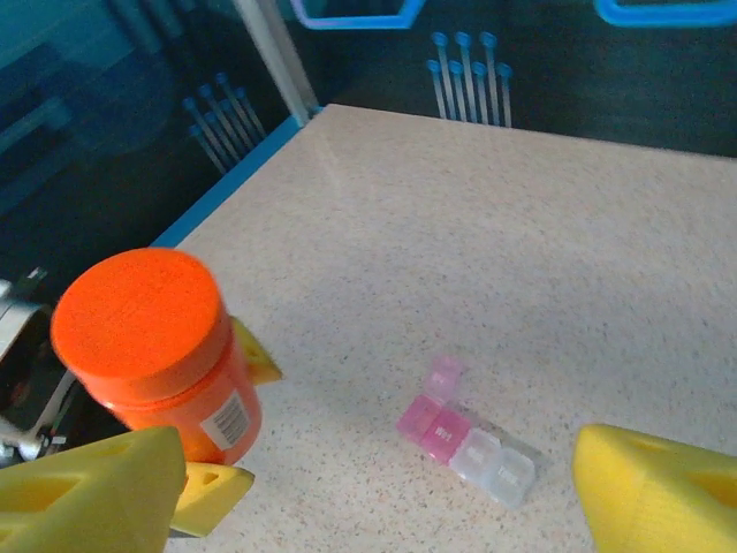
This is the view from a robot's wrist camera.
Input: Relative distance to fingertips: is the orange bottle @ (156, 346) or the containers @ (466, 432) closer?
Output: closer: the orange bottle
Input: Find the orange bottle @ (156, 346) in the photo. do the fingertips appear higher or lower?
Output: lower
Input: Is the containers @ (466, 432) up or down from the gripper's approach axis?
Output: down
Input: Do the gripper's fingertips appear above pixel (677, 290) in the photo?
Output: no
